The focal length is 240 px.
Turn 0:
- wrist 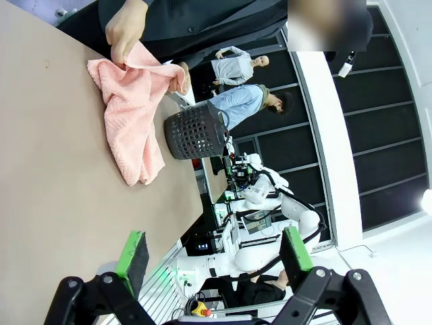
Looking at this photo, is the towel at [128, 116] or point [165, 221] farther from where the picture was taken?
point [165, 221]
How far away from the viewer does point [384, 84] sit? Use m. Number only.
4.2
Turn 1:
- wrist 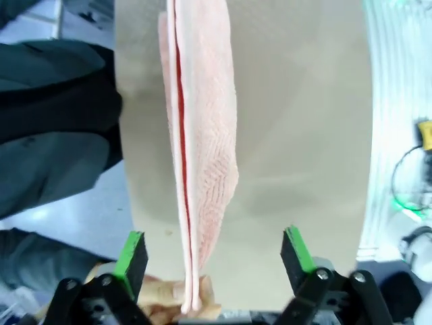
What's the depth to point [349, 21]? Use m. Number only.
0.4
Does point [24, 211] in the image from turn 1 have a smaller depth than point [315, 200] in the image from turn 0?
yep
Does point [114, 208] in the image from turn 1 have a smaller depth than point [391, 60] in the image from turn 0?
yep
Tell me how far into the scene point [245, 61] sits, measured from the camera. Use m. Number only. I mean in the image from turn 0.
3.1
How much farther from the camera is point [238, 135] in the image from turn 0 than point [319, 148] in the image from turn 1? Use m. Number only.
4.6
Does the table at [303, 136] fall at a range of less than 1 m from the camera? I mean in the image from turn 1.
yep
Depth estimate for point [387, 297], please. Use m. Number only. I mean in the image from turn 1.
1.3
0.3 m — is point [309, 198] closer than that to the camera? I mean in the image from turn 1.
nope
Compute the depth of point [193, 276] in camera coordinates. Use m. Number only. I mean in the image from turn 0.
1.1
